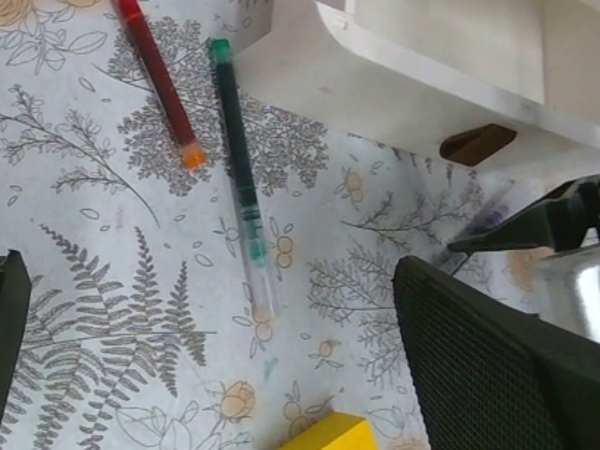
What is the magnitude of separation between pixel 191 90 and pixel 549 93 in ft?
0.914

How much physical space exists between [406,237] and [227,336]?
13.3 centimetres

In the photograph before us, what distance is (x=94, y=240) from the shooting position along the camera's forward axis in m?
0.271

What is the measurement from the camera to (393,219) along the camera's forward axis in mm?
379

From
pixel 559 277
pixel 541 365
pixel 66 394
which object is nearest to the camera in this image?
pixel 541 365

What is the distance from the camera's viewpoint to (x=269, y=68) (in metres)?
0.303

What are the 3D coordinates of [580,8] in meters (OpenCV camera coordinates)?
(0.190, -0.150, 0.451)

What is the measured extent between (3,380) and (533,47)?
1.433 ft

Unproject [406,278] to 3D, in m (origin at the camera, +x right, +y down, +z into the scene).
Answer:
(0.022, 0.011, 0.143)

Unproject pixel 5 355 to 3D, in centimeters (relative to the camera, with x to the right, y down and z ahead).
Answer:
(-6.2, 2.8, 12.8)

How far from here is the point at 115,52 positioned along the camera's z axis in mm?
286

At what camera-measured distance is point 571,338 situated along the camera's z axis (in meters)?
0.098

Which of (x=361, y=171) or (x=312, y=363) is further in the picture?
(x=361, y=171)

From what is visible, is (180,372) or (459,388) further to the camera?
(180,372)

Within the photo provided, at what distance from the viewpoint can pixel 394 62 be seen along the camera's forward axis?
28.5 cm

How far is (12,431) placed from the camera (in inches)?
9.57

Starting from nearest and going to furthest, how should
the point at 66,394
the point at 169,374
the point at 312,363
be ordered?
1. the point at 66,394
2. the point at 169,374
3. the point at 312,363

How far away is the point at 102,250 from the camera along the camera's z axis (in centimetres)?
27.2

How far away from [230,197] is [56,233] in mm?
89

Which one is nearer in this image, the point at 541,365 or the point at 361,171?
the point at 541,365

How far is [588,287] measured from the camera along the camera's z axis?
8.42 inches

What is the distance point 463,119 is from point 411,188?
6.6cm

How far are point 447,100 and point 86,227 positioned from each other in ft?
0.595
